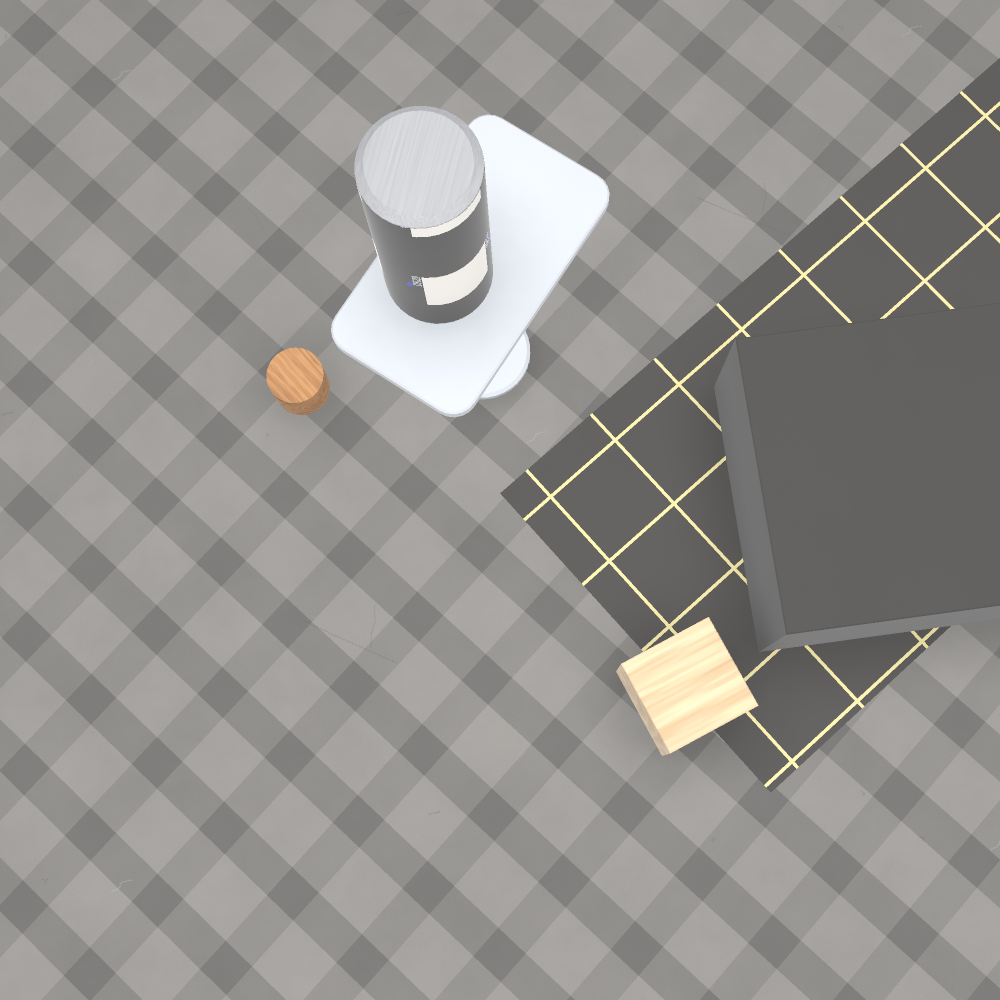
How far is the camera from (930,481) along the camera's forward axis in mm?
772

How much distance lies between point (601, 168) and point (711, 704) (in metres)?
0.34

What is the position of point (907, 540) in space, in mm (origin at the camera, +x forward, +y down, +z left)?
(767, 21, -210)

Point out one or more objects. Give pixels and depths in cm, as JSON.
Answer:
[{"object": "can", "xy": [427, 211], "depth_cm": 59.9}]

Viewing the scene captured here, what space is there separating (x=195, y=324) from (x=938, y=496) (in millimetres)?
443

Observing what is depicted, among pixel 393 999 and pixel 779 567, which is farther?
pixel 393 999

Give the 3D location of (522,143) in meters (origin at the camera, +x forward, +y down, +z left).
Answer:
(0.747, -0.179, -0.011)

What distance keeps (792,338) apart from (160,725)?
416 millimetres

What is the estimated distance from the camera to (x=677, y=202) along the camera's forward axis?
0.91 metres

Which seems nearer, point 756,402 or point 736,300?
point 756,402

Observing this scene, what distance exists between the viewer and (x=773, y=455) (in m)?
0.78

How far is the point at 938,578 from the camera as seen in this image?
2.502 ft

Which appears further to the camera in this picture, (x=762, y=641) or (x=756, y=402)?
(x=762, y=641)

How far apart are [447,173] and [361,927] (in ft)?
1.44

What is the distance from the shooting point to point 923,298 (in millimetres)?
893

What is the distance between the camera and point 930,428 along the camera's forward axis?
0.78 metres

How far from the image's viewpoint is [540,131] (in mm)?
919

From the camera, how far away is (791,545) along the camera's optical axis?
76.8cm
